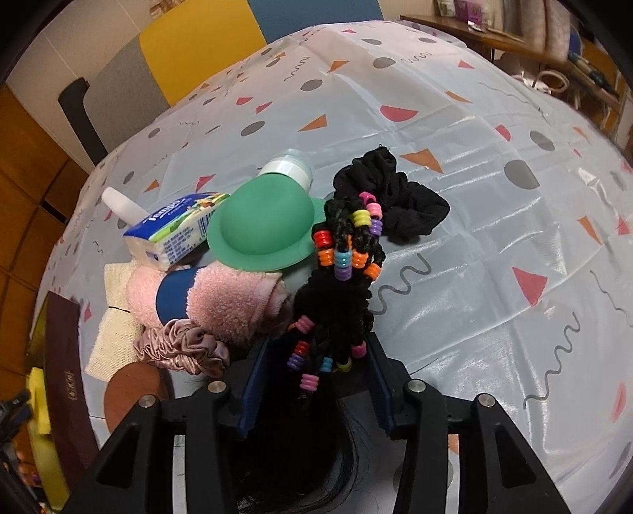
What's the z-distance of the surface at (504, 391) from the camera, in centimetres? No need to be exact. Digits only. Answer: 9
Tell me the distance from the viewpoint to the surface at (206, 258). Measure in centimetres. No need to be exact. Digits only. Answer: 16
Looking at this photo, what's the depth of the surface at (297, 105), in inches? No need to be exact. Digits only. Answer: 9
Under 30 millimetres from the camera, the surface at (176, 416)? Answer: no
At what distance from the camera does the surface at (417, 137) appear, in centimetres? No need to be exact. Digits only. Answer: 16
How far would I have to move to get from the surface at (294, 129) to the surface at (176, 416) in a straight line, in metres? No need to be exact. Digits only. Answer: 0.25
